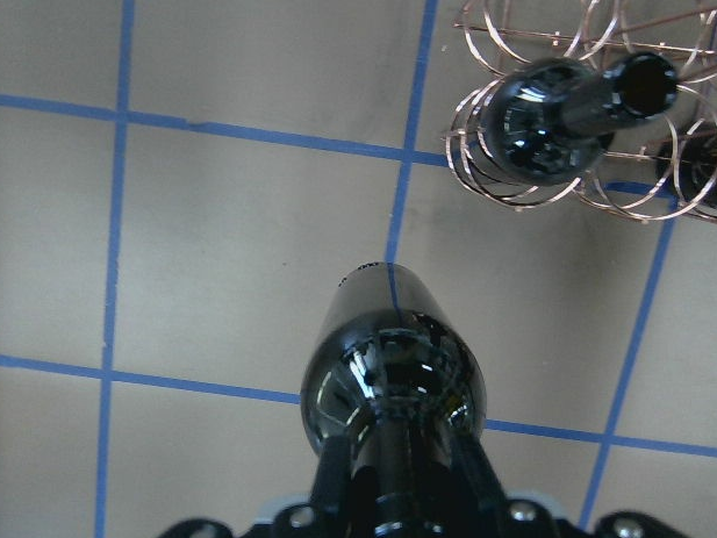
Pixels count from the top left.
The distance from the camera to the surface at (332, 432) comes out to 7.1 inches.
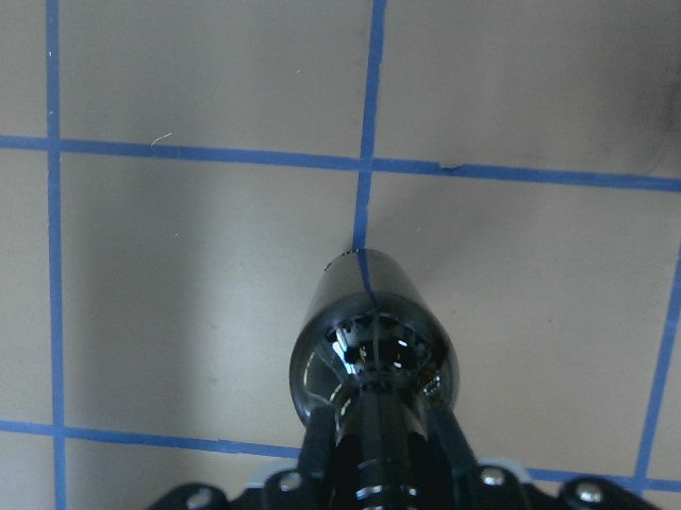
The distance from the camera to the surface at (483, 147) comes out to 14.3 inches.
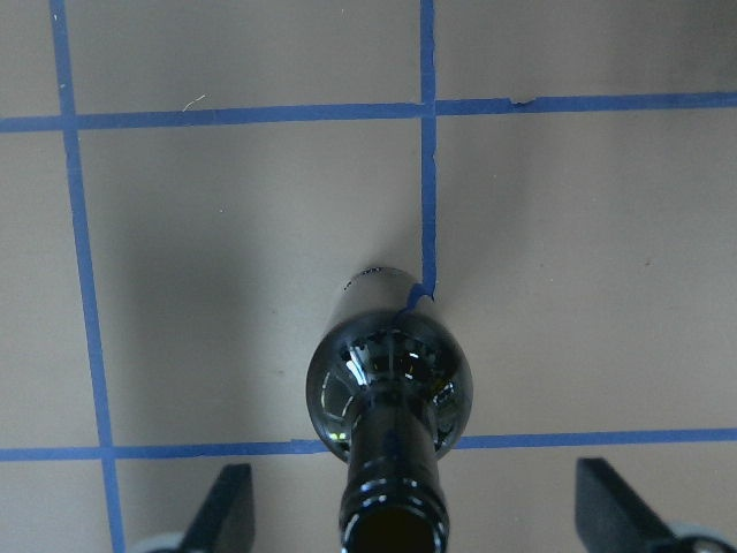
The distance from the camera to the surface at (31, 118) comes out to 14.0 inches.
